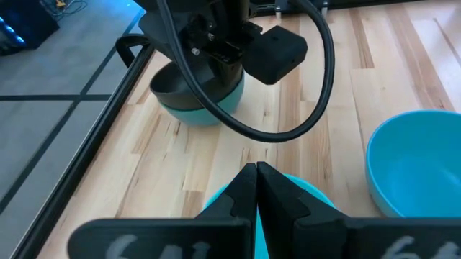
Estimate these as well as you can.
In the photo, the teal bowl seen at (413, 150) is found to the right of the gripper.
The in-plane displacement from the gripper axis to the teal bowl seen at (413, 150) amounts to 8.5 inches to the right and 2.5 inches down.
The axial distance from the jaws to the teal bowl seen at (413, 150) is 6.6 inches.
